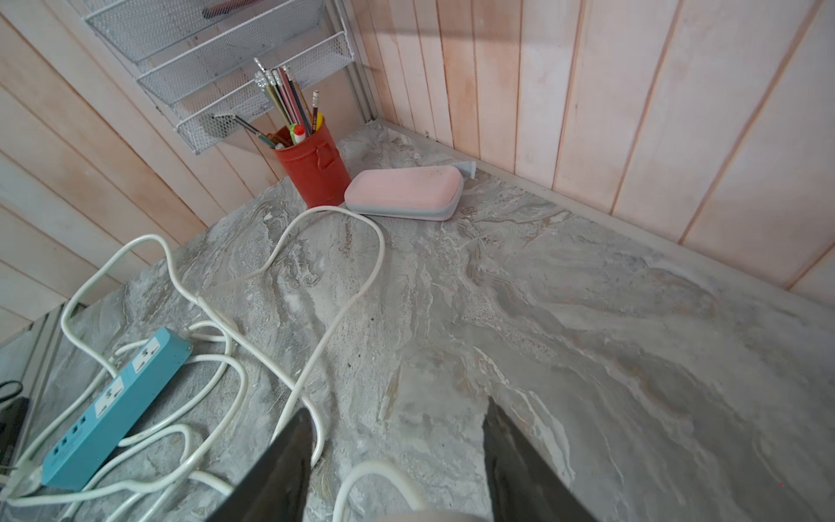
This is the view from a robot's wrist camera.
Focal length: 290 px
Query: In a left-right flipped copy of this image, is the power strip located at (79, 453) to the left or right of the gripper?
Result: Right
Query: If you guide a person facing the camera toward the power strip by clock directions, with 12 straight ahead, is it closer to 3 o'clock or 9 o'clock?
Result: 3 o'clock
